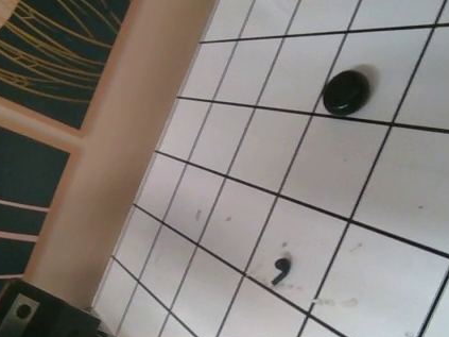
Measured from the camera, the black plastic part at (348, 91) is 430 mm away.
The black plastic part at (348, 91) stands 17 mm high.
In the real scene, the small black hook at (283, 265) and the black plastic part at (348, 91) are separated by 191 mm, point to point.
